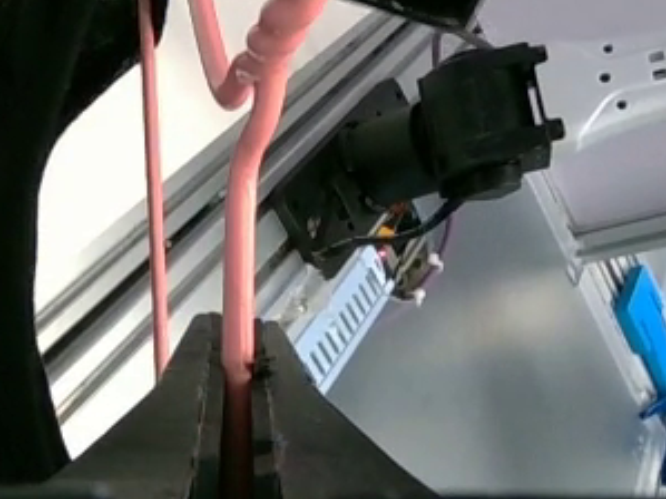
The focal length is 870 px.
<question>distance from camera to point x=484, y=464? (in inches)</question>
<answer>26.8 in</answer>
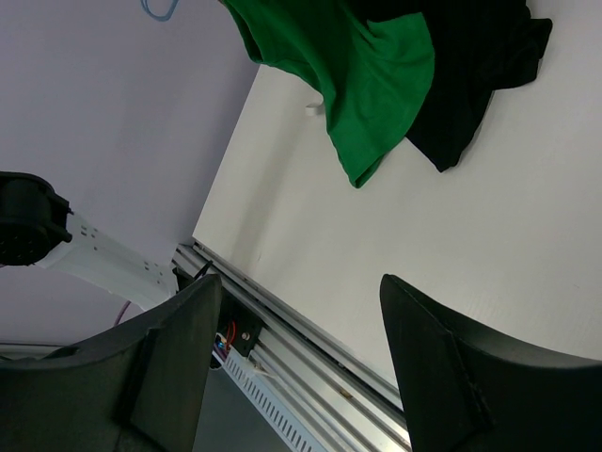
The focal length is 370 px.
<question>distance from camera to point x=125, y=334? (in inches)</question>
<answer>3.3 in</answer>
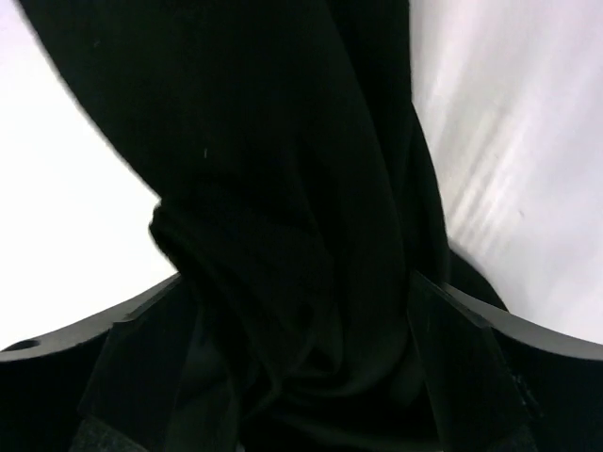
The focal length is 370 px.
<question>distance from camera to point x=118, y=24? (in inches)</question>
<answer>4.1 in</answer>
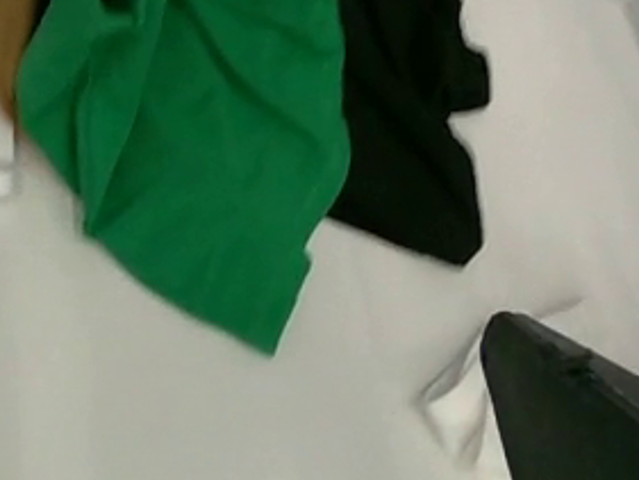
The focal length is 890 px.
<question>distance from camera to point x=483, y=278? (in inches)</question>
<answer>22.7 in</answer>
